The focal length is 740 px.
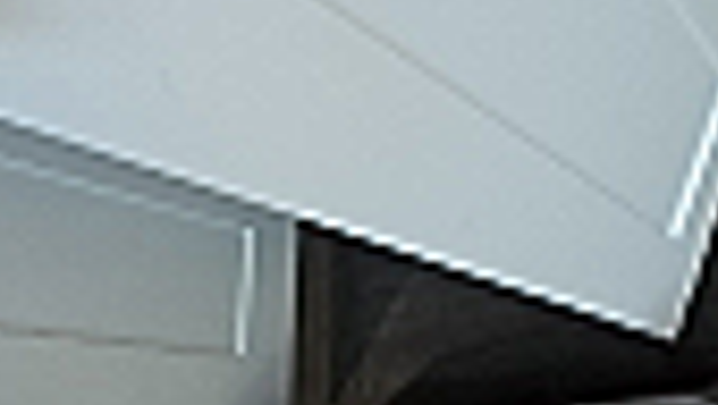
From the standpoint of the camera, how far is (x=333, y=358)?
4.077 ft

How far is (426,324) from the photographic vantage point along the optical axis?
114.1 cm

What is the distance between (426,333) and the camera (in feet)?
3.728

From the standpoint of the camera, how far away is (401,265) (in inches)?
47.22

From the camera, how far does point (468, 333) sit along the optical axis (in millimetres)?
1088

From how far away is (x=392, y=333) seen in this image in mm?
1178

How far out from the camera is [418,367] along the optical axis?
3.716 ft

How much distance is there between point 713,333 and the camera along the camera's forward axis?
0.863 meters

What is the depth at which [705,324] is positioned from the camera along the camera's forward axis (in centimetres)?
87.2
